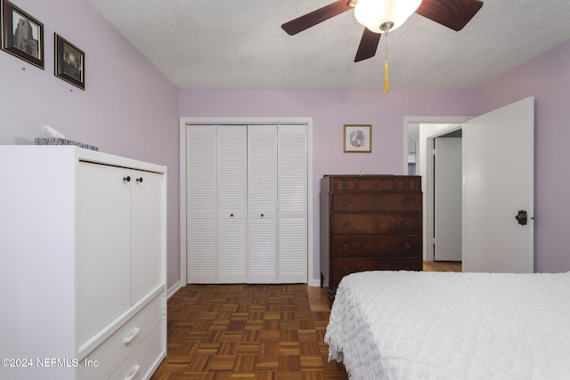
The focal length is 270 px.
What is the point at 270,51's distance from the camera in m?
2.43

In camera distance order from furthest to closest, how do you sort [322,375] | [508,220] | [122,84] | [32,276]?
[508,220] > [122,84] > [322,375] > [32,276]

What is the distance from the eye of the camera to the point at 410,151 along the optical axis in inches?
316

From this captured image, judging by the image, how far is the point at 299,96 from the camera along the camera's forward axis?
3408mm

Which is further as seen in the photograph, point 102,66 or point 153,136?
point 153,136

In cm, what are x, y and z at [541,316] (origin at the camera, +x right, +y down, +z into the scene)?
(101, 50, 108)

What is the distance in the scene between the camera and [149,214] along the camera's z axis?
1.73 meters

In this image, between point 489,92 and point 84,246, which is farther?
point 489,92

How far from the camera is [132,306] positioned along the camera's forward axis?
1510mm

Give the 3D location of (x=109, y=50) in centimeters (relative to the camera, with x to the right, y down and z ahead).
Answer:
(-132, -105, 206)

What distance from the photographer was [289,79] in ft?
10.1

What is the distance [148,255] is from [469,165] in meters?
3.47

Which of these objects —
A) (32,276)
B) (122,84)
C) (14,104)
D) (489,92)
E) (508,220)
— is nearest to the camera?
(32,276)

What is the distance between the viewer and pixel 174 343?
2.15 meters

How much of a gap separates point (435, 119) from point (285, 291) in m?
2.80

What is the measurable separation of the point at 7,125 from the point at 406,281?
7.06 feet

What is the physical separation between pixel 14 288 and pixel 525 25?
338cm

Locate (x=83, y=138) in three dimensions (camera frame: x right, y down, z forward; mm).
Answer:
(-1326, -340, 1803)

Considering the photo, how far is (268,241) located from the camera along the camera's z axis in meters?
3.45

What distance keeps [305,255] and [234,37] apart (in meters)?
2.49

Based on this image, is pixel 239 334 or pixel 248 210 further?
pixel 248 210

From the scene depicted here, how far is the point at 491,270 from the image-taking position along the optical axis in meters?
2.89

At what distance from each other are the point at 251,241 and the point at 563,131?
10.5 feet
